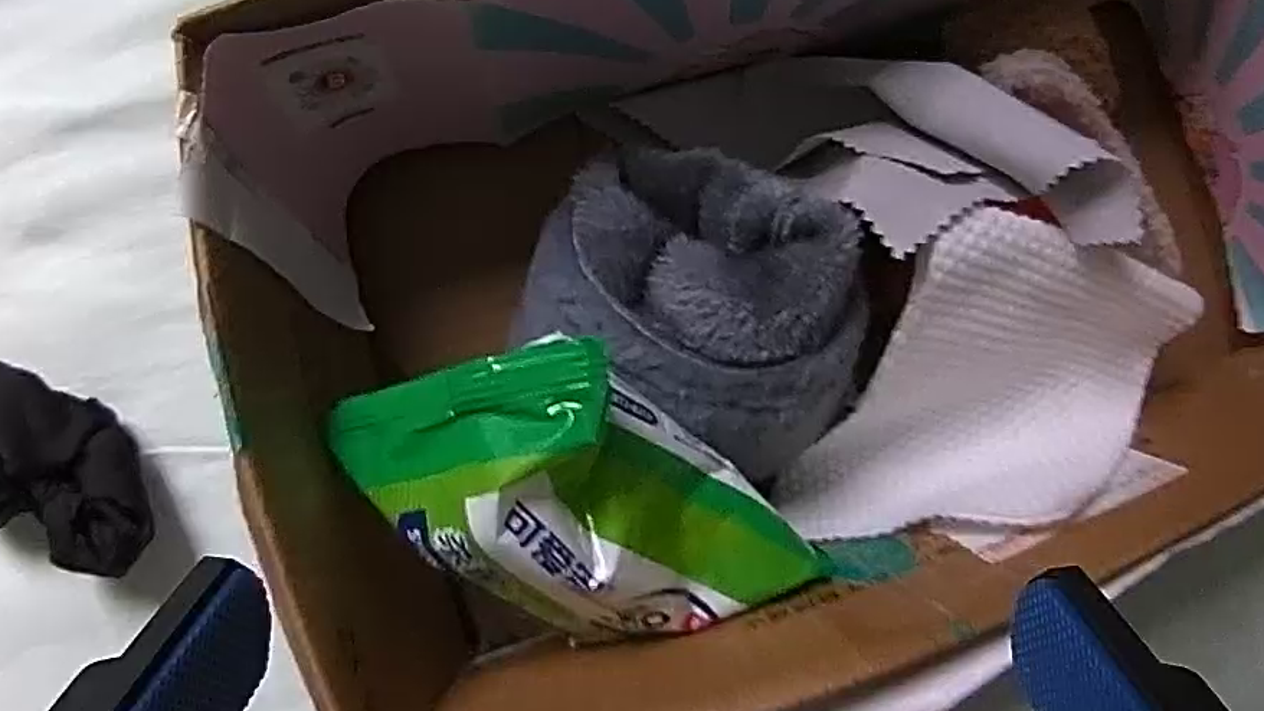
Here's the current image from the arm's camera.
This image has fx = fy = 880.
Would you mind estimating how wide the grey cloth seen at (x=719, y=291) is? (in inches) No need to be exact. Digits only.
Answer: 3
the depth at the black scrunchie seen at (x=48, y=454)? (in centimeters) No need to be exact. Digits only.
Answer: 21
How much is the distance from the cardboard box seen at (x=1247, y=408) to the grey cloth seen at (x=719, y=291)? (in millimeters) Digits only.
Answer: 164
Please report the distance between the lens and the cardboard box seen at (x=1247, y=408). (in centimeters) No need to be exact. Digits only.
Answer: 21
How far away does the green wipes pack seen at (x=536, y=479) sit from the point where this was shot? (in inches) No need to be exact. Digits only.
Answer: 6
